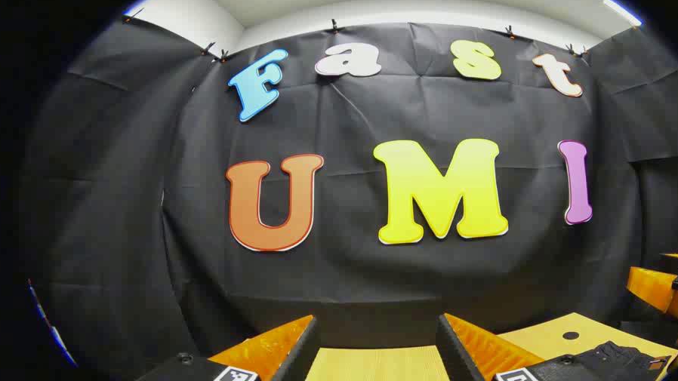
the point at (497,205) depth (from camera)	0.525 m
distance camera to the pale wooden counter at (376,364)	0.388 m
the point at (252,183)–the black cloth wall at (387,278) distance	0.444 m
